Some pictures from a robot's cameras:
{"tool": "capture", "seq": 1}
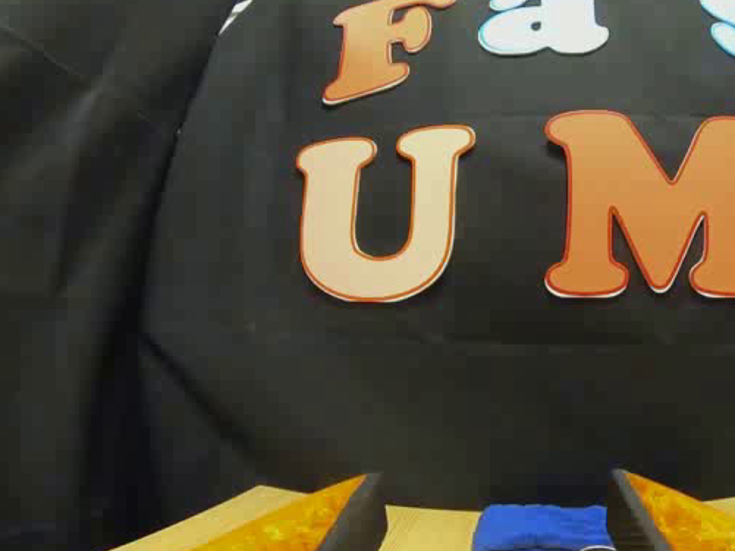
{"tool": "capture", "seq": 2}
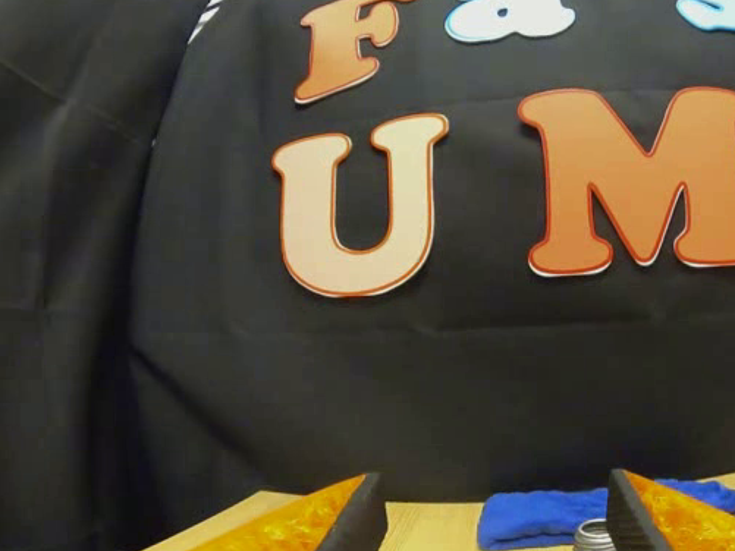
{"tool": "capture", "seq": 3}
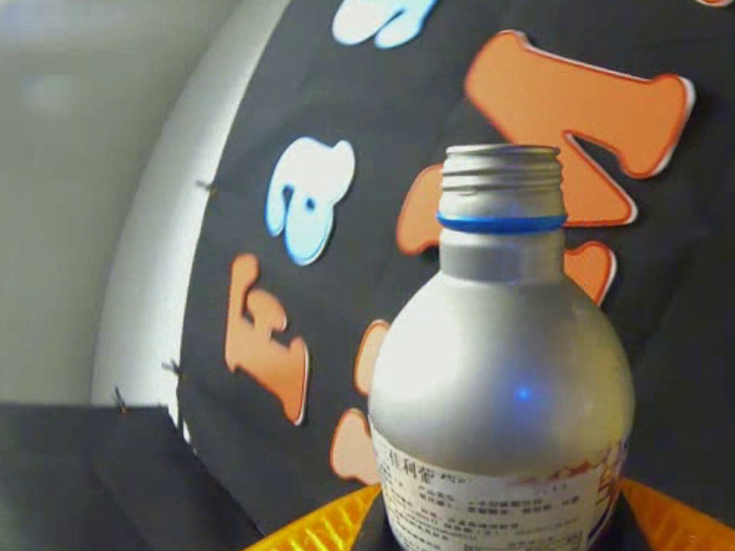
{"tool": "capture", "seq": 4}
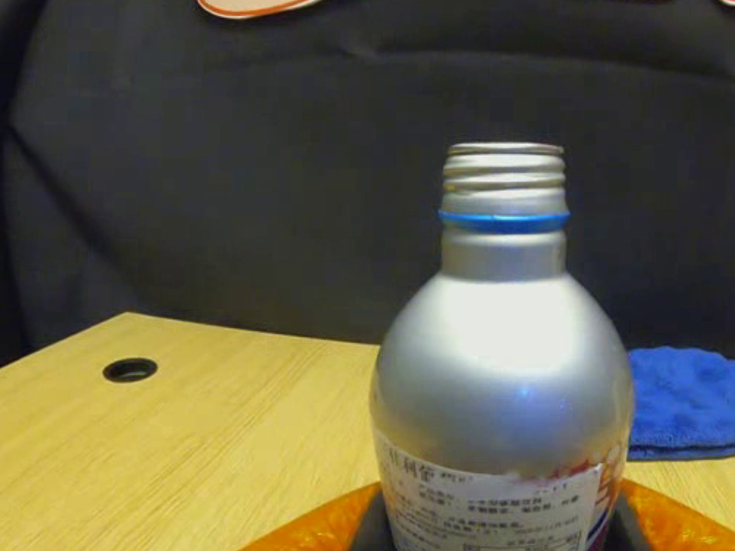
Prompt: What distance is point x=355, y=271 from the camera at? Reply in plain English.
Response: The depth is 41.0 cm.

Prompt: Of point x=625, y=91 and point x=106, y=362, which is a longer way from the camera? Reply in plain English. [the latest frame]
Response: Point x=106, y=362 is further away.

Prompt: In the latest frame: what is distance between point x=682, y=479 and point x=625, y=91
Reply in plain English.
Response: I get 31.7 cm.

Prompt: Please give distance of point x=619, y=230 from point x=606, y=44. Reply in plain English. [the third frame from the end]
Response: They're about 33.2 cm apart.

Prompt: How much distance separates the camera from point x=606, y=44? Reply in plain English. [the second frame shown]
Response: Estimated at 53.7 cm.

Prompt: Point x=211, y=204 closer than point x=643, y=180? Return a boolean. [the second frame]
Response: false

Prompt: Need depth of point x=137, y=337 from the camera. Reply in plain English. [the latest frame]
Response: Close to 45.2 cm.

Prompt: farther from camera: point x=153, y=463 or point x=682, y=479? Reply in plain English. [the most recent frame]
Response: Farther: point x=153, y=463

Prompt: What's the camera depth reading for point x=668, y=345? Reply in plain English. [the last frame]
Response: Roughly 35.6 cm from the viewpoint.

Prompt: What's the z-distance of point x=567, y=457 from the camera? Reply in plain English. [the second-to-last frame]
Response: Roughly 6.8 cm.

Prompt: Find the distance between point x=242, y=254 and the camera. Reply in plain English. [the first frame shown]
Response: Its depth is about 71.8 cm.

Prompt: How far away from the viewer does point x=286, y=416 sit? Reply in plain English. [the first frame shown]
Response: Estimated at 65.9 cm.

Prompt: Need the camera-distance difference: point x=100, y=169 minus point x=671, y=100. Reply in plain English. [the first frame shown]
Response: I'd say 20.0 cm.

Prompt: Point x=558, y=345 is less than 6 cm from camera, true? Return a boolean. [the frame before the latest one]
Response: false

